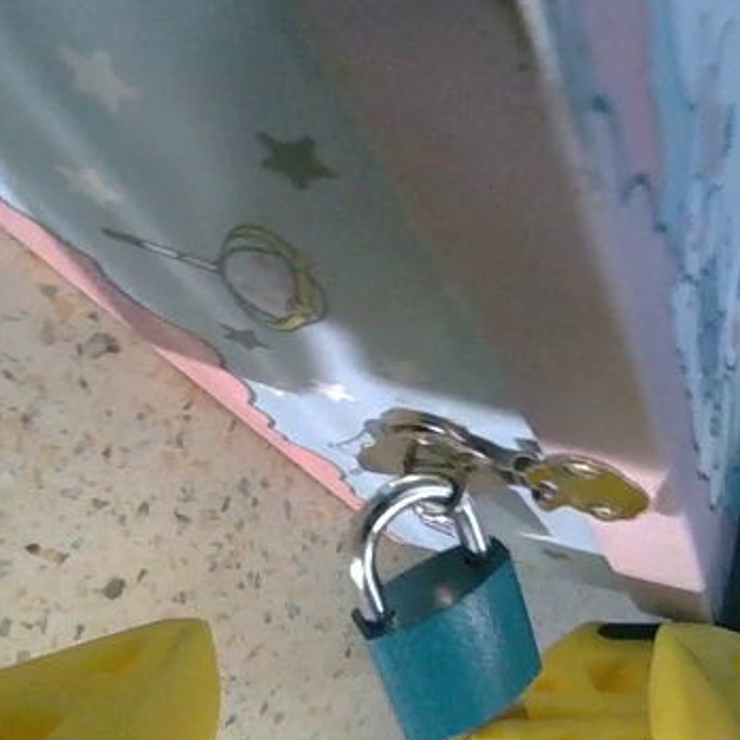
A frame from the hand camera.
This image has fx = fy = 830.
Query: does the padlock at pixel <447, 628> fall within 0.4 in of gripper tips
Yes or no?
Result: no
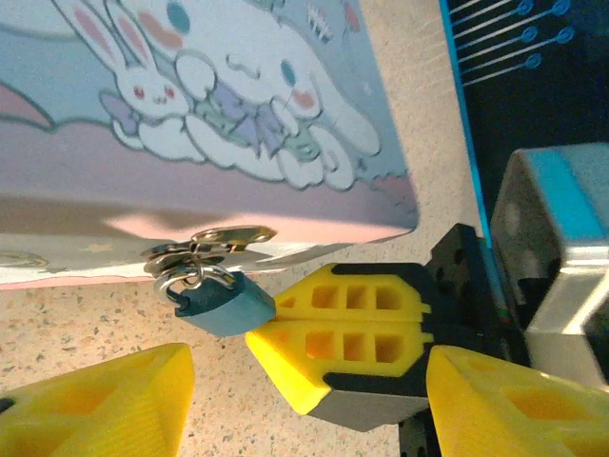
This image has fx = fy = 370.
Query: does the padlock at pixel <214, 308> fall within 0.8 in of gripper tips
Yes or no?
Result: no
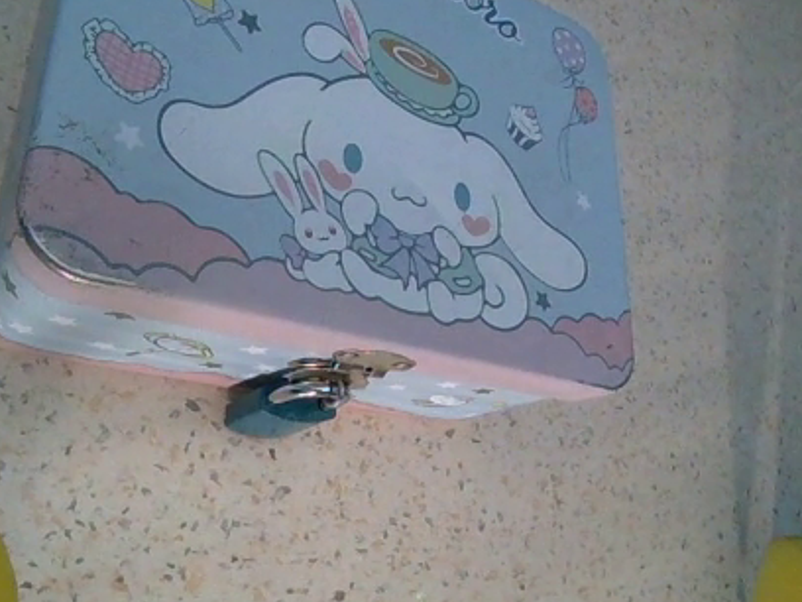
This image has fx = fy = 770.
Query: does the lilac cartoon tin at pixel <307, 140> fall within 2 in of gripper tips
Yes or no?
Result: no
